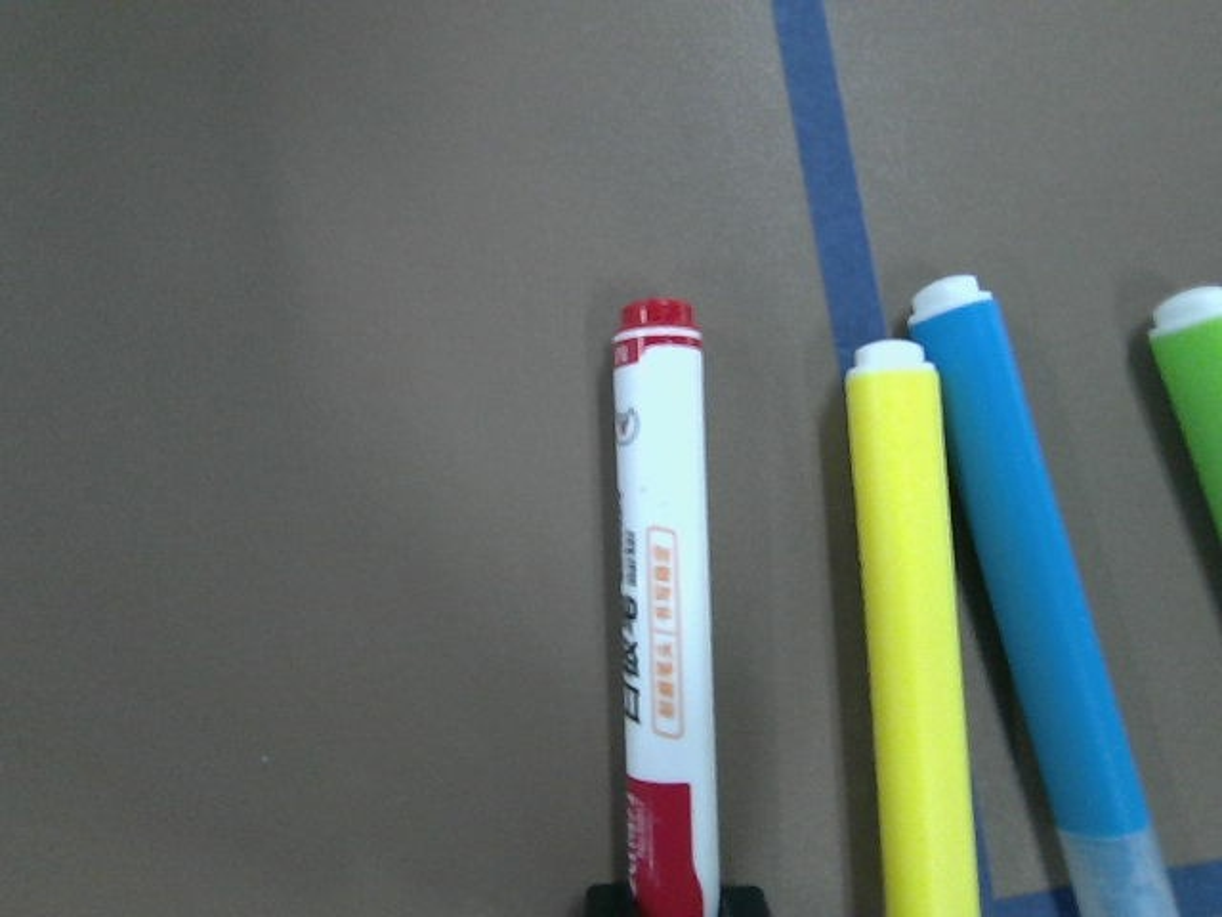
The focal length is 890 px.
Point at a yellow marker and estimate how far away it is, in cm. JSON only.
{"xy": [898, 447], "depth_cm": 14.6}
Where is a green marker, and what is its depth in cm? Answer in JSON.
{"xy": [1186, 335], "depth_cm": 15.1}
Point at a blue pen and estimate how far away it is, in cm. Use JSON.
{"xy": [1110, 841], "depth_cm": 14.4}
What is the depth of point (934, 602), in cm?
14.4
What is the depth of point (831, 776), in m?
0.155
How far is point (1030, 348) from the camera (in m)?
0.162
